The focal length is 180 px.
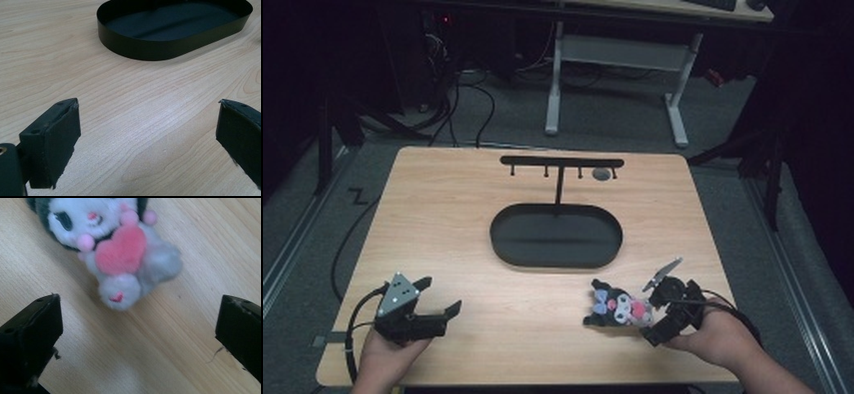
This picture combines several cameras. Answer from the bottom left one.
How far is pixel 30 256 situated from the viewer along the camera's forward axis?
0.14 metres

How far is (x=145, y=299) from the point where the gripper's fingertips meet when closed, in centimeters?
3.7

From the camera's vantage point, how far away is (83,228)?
0.10 metres

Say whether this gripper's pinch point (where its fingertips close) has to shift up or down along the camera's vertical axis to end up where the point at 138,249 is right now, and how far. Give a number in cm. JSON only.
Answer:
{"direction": "up", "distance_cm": 3.1}

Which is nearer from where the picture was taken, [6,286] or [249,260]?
[6,286]

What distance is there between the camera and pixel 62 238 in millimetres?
105

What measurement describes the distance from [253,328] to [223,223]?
11.5cm

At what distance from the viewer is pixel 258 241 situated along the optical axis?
0.16 meters

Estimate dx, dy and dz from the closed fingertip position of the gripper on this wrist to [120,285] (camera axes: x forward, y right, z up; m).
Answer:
(-0.014, -0.010, 0.012)

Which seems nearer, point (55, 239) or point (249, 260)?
point (55, 239)

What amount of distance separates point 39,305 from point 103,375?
0.317ft

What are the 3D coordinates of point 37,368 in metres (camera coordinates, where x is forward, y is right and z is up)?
(0.069, -0.037, -0.029)

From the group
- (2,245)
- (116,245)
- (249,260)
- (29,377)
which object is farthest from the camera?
(249,260)

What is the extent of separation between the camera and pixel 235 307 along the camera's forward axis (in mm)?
78

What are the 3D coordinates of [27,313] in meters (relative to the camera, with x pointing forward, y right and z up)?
(0.071, -0.042, -0.007)

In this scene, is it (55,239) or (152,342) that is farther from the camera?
(152,342)

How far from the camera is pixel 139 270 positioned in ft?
0.32

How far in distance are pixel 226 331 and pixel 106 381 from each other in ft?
0.35

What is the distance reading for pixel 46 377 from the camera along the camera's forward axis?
0.470 feet

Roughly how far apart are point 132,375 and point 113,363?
0.065ft

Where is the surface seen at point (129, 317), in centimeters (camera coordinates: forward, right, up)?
(14.8, -0.1, -1.8)

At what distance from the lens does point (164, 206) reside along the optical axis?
0.14 meters

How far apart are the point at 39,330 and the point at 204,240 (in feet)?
0.46

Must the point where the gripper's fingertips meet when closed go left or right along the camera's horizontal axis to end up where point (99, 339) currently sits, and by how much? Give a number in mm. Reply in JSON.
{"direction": "left", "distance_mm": 31}

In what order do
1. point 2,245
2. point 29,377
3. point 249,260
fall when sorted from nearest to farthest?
point 29,377
point 2,245
point 249,260

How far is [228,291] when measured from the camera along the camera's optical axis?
0.513 ft
